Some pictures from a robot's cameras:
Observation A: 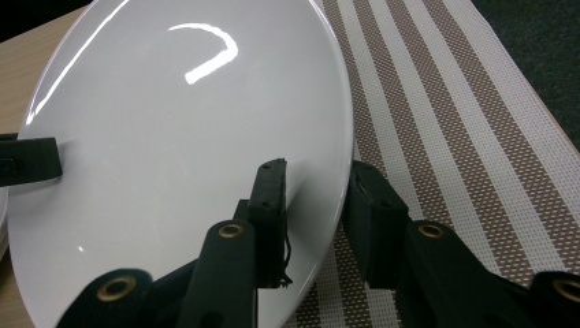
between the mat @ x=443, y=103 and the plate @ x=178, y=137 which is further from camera The mat.
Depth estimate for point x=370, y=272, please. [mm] Around 74 mm.
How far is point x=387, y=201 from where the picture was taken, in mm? Around 71 mm.
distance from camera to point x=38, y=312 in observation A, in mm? Around 121 mm.
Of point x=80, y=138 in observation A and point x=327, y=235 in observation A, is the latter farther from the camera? No.
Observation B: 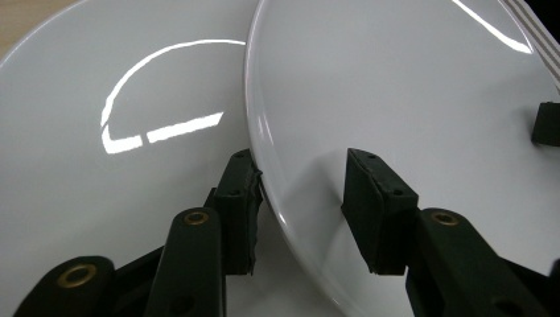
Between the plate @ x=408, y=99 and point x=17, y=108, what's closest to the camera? Point x=17, y=108.
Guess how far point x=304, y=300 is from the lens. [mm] Around 114 mm.
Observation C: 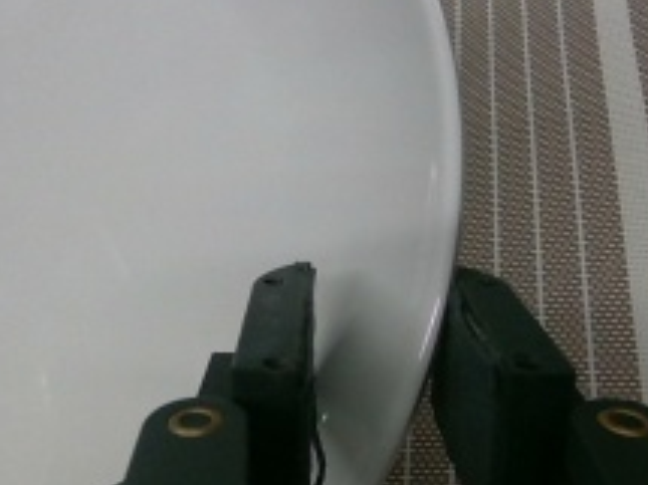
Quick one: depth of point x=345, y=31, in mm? Around 102 mm.
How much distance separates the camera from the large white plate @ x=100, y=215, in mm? Around 140 mm.
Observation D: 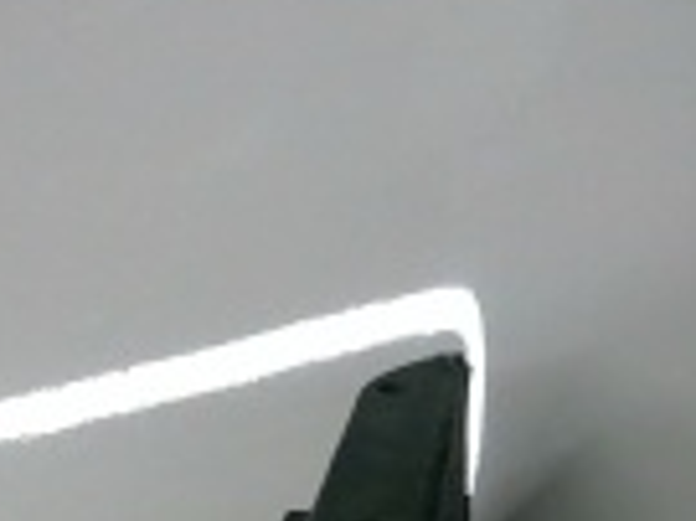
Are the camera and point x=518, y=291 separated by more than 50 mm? Yes.
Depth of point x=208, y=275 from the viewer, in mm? Around 136 mm.
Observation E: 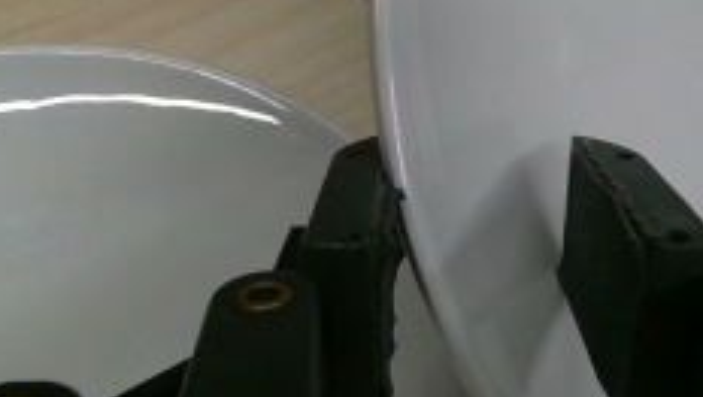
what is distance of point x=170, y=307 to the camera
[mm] Around 175 mm.
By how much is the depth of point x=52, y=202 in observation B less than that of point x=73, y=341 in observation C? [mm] 30 mm.
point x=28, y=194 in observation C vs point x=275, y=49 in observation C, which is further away Point x=28, y=194 in observation C.
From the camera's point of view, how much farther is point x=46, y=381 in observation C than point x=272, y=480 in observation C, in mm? Around 62 mm.
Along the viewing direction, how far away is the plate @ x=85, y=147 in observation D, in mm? Around 163 mm.
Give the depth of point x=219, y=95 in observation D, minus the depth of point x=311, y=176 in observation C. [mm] 51 mm.
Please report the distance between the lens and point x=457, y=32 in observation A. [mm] Around 187 mm.
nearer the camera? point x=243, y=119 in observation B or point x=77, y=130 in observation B Point x=77, y=130 in observation B.
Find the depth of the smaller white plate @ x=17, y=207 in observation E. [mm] Around 173 mm.
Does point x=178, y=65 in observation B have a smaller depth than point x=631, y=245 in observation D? No.
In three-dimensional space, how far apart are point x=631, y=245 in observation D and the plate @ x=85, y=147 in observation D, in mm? Around 89 mm.
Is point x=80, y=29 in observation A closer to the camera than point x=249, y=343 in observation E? No.
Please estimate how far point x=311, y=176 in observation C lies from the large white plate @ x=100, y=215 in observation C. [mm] Around 58 mm.
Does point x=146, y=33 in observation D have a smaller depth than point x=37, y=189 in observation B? No.
